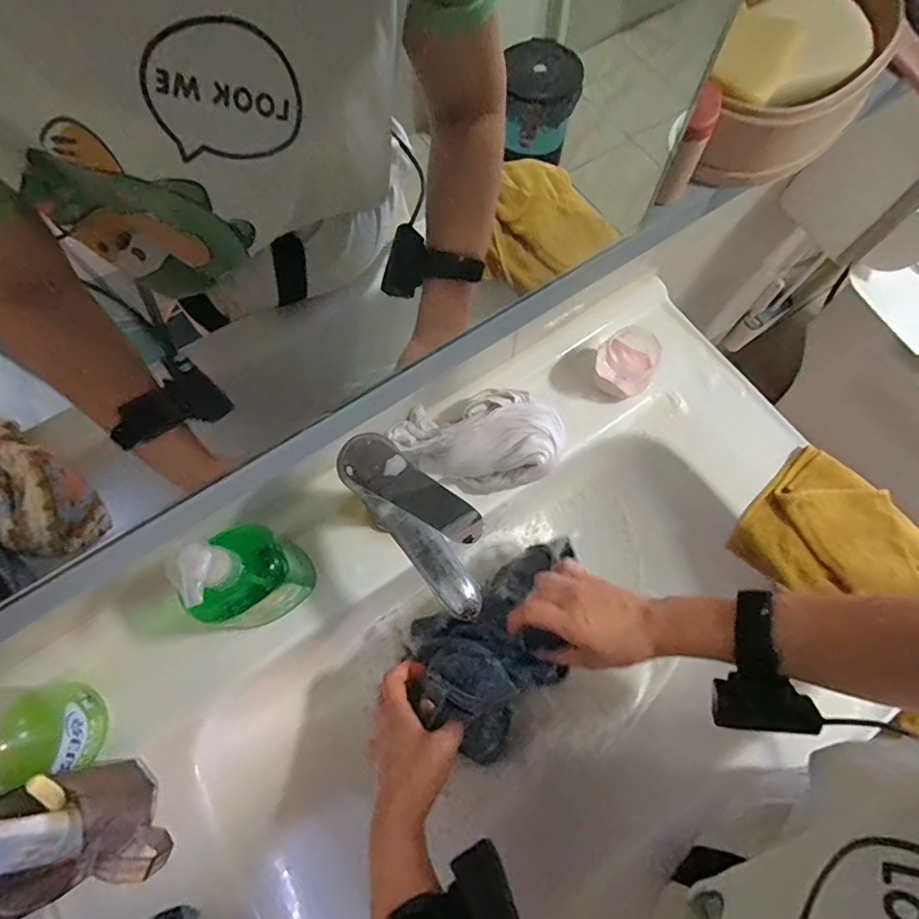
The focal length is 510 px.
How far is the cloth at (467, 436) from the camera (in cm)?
50.2
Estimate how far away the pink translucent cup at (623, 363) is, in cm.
54.1
